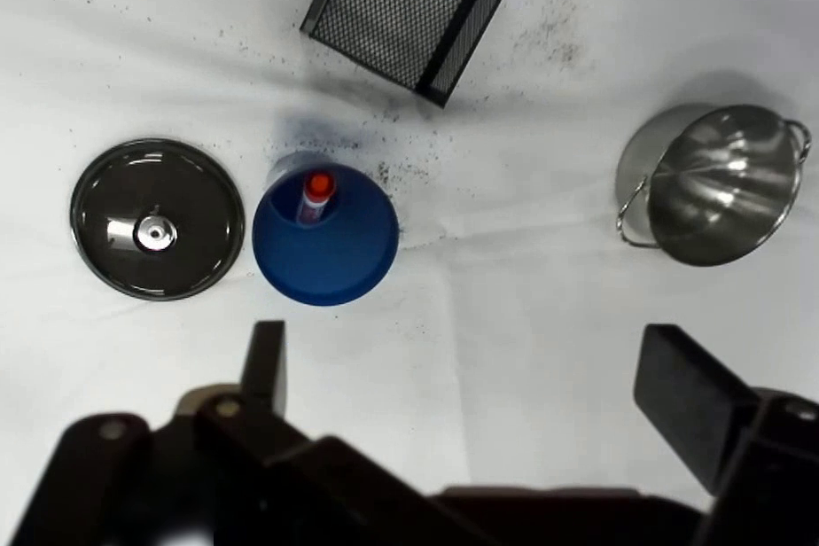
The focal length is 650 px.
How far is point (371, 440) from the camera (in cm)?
57.3
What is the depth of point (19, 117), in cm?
43.4
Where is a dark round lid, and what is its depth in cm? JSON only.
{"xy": [154, 202], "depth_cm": 46.3}
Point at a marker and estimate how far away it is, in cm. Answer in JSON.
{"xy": [320, 184], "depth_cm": 36.6}
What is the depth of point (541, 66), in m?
0.47
